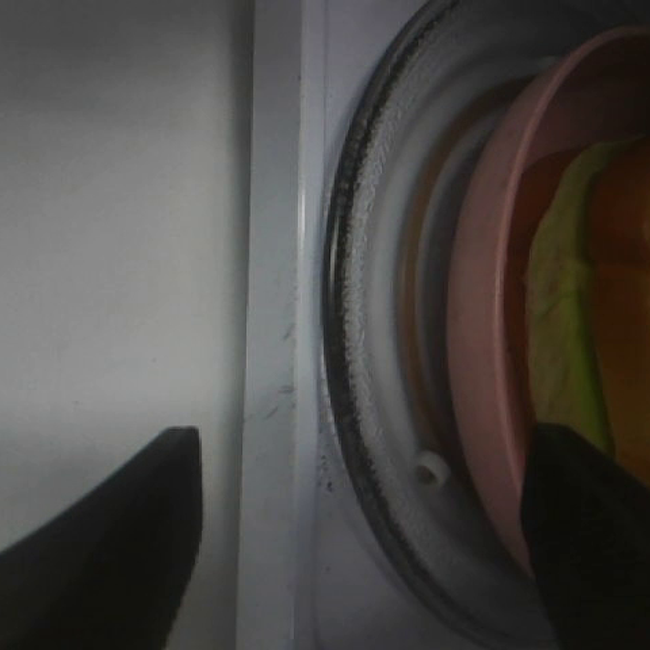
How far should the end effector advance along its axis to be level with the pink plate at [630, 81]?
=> 17.5 centimetres
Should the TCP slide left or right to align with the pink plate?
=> right
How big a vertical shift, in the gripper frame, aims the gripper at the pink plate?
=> up: 5.7 centimetres
